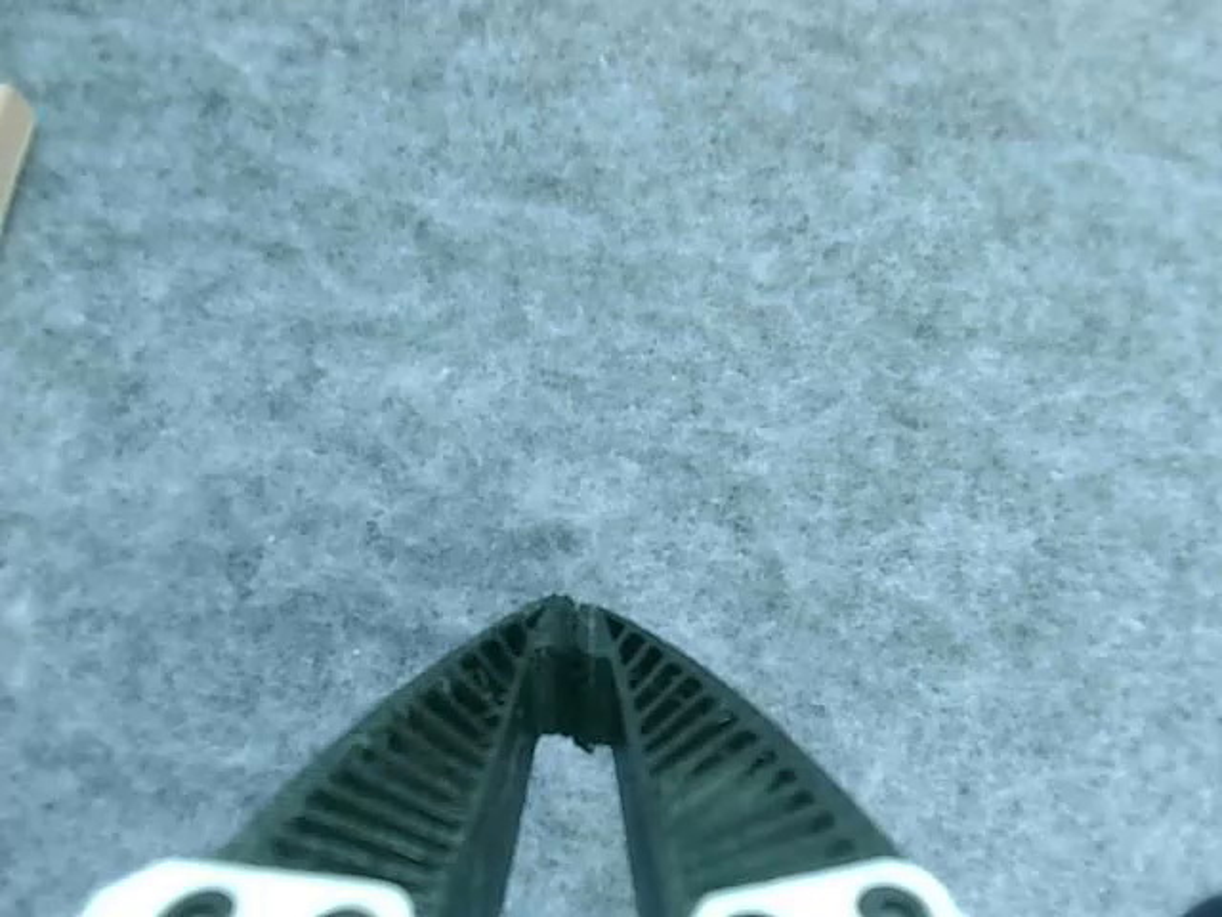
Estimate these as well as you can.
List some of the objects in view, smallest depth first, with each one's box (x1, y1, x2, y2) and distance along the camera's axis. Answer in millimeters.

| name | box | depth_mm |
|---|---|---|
| black object | [220, 596, 895, 917] | 87 |
| light wooden block | [0, 84, 34, 231] | 150 |

